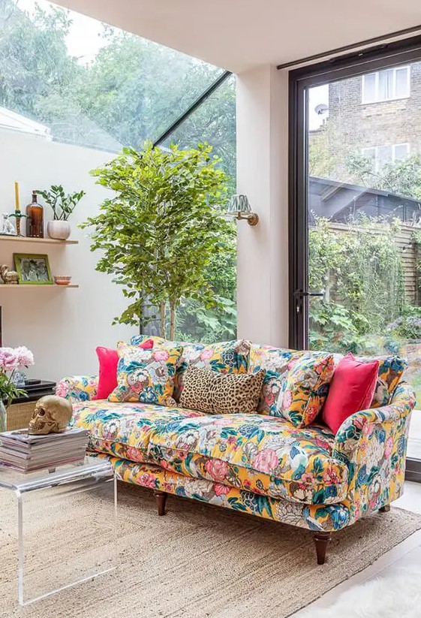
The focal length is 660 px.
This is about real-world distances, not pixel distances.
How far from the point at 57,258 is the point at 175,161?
4.27 ft

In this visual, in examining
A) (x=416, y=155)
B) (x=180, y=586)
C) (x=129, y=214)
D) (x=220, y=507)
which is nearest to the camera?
(x=180, y=586)

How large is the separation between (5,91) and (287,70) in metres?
2.24

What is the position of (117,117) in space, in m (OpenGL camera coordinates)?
(-0.83, 1.71, -5.95)

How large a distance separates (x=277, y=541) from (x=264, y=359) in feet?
3.74

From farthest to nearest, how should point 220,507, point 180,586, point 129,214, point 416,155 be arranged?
point 129,214
point 416,155
point 220,507
point 180,586

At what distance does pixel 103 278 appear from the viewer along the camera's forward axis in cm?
588

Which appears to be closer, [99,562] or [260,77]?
[99,562]

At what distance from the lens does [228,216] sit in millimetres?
5340

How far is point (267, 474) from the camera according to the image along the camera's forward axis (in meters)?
2.96

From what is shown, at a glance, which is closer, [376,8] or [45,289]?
[376,8]

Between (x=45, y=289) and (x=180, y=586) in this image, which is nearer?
(x=180, y=586)

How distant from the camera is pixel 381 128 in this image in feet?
14.8

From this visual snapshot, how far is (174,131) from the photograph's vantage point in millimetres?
5852

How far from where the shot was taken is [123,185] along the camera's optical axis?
5062mm

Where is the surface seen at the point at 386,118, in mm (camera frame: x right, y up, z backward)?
(1186, 1282, -4469)

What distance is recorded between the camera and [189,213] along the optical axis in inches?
201

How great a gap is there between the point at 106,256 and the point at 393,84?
2.51 m

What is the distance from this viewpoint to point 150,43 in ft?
19.0

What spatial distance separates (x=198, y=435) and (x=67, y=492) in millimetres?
820

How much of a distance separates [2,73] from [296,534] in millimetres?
4173

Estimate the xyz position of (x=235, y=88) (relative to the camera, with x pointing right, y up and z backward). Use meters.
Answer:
(0.20, 1.78, -5.36)

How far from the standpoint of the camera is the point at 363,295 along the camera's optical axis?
4.59 meters
